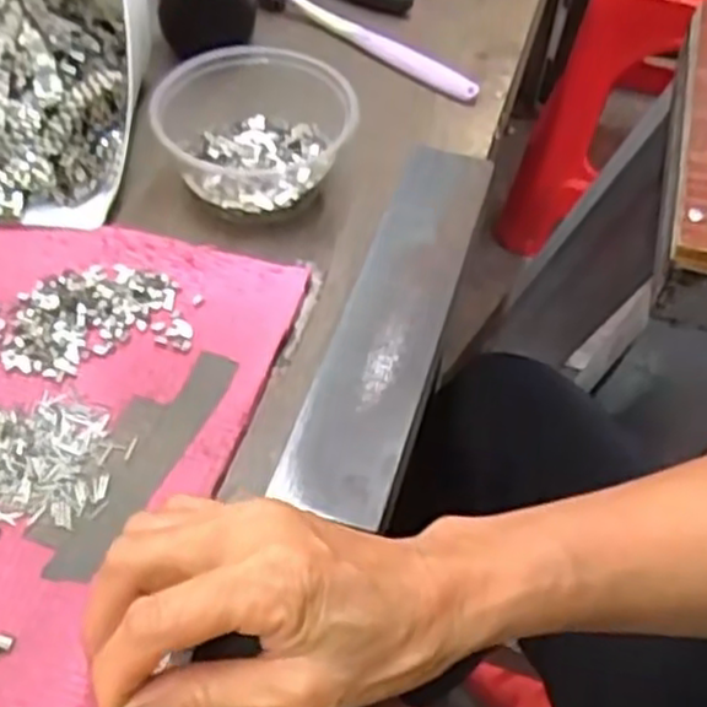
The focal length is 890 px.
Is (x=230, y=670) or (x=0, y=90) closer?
(x=230, y=670)

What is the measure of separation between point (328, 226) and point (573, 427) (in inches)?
9.27

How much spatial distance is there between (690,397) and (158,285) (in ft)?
1.246

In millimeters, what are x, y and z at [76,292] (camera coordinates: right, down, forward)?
(-134, -29, 424)

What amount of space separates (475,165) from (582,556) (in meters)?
0.259

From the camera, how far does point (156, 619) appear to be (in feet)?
0.868

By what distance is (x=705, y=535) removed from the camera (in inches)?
13.11

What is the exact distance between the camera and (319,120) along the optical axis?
1.646 ft

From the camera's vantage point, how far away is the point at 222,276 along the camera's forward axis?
0.443 meters

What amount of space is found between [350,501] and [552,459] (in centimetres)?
25.6

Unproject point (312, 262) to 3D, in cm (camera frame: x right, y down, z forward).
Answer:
(-2.2, -4.8, 46.5)

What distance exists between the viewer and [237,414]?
15.53 inches

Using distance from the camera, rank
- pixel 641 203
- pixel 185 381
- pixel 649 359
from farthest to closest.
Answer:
pixel 641 203, pixel 649 359, pixel 185 381

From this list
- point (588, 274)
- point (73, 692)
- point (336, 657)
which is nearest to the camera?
point (336, 657)

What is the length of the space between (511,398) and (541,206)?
0.879 m

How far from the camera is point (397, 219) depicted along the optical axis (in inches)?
18.88

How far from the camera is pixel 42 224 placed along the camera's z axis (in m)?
0.461

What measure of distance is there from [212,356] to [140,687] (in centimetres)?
17.0

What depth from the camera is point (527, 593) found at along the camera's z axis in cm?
31.1

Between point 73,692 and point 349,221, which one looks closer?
point 73,692

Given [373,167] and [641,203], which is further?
[641,203]

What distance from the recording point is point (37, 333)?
1.342 ft

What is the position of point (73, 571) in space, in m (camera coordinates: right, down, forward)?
(-0.109, 0.085, 0.343)
